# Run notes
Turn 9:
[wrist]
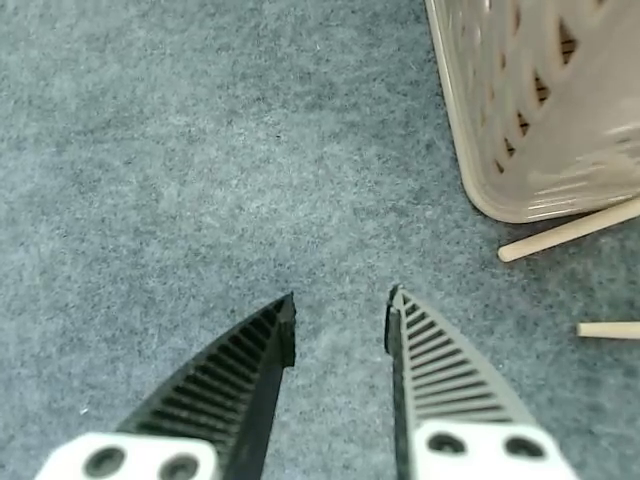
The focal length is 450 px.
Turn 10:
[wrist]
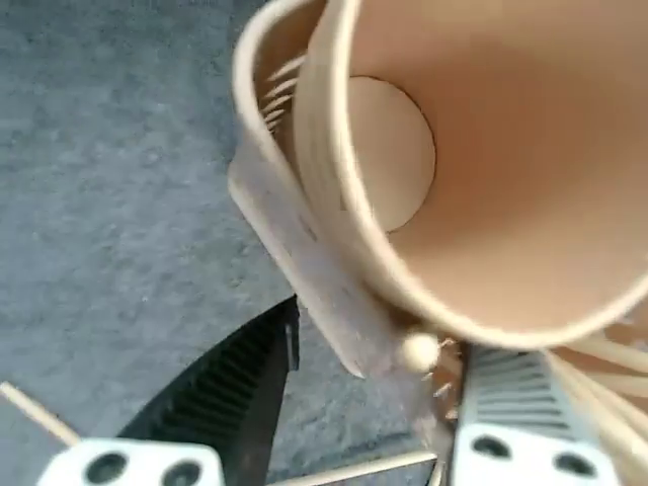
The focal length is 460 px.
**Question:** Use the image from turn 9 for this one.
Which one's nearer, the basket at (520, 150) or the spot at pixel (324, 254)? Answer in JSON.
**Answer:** {"estimate": "basket at (520, 150)"}

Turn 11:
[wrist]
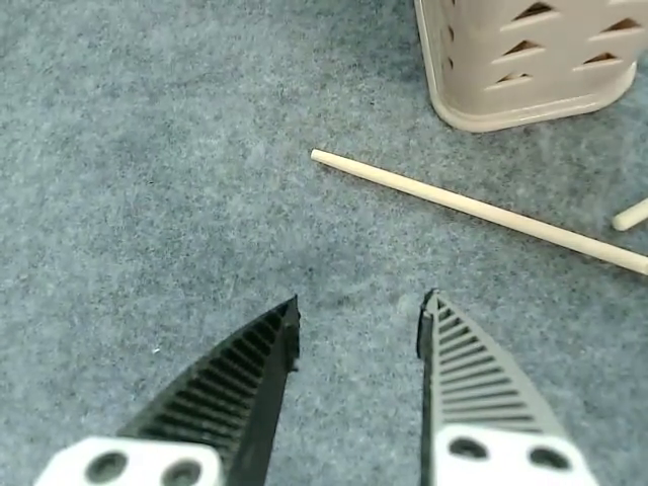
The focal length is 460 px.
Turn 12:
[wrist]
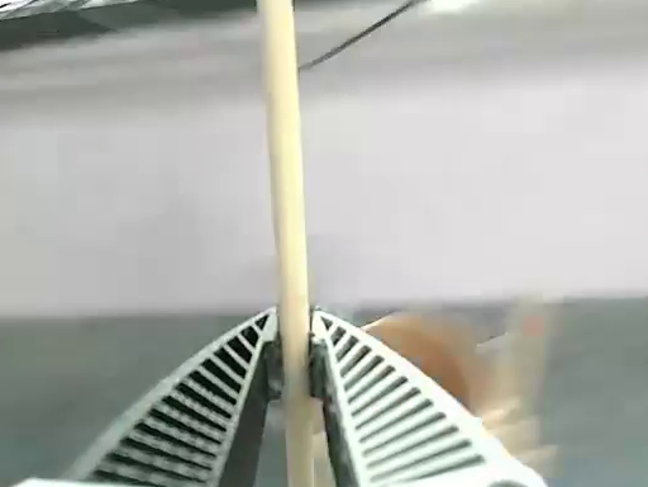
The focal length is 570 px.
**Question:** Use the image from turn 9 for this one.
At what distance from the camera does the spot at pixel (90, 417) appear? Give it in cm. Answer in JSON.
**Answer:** {"estimate_cm": 17.8}

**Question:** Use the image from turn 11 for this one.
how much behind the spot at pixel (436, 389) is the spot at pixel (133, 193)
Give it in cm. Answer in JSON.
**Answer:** {"estimate_cm": 11.8}

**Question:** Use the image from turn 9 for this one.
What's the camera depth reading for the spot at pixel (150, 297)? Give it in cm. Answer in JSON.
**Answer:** {"estimate_cm": 18.3}

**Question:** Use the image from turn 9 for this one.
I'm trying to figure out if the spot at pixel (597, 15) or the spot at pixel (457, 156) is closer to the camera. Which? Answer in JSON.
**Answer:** {"estimate": "spot at pixel (597, 15)"}

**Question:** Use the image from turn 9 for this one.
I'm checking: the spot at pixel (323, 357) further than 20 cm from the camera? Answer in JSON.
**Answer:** {"estimate": false}

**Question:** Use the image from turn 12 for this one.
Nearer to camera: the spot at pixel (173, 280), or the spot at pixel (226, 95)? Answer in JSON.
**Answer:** {"estimate": "spot at pixel (226, 95)"}

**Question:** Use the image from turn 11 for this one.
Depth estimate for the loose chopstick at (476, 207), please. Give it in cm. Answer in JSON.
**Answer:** {"estimate_cm": 16.7}

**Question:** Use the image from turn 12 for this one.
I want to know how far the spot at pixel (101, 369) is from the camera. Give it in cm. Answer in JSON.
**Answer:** {"estimate_cm": 50.6}

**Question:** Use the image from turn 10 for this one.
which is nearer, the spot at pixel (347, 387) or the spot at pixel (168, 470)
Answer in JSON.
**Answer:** {"estimate": "spot at pixel (168, 470)"}

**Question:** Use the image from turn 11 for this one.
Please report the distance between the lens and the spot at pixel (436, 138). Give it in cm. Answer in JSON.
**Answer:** {"estimate_cm": 17.8}

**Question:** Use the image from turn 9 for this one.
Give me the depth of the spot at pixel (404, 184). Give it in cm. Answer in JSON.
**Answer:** {"estimate_cm": 17.2}

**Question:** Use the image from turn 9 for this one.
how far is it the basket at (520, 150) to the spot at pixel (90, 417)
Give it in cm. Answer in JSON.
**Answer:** {"estimate_cm": 18.0}

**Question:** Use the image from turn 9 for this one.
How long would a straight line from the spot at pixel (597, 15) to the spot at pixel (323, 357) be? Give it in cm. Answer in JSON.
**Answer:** {"estimate_cm": 13.2}

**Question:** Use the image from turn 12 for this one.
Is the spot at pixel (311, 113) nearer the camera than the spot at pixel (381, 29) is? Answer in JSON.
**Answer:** {"estimate": false}

